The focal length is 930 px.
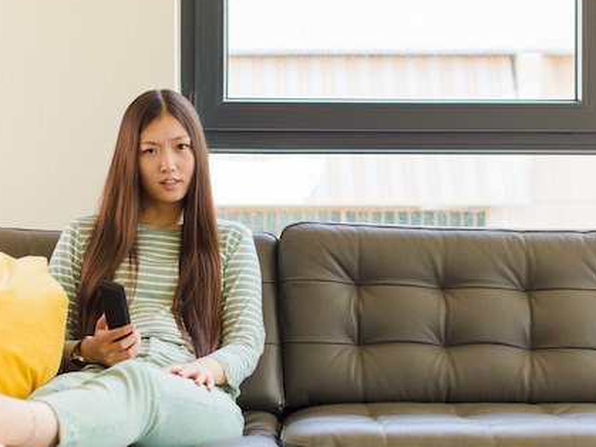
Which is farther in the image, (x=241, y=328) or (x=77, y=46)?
(x=77, y=46)

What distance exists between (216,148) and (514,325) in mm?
1049

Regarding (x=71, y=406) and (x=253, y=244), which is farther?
(x=253, y=244)

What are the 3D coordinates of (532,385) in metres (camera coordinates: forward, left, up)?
(2.29, -0.57, -0.40)

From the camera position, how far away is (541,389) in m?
2.29

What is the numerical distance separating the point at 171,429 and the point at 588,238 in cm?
132

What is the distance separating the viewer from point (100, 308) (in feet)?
6.76

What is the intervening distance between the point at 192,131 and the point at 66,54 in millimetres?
733

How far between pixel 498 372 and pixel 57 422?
1238 mm

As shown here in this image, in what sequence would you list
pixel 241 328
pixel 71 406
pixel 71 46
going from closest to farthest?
1. pixel 71 406
2. pixel 241 328
3. pixel 71 46

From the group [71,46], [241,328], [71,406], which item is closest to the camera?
[71,406]

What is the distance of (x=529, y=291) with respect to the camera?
241 cm

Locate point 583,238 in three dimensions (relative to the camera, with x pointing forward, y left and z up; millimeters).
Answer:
(2456, -748, -39)

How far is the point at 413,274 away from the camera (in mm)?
2384

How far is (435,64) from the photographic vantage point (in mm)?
2938

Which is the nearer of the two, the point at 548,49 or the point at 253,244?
the point at 253,244

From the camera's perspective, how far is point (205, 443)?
171 centimetres

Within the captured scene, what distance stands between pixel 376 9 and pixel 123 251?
128cm

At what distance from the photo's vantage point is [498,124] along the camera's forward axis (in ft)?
9.42

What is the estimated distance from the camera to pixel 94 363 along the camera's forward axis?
6.22 ft

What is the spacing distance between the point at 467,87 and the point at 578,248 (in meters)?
0.72

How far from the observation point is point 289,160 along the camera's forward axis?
2.97m

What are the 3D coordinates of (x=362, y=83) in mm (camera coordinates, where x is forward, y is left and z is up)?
(2920, -200, 438)
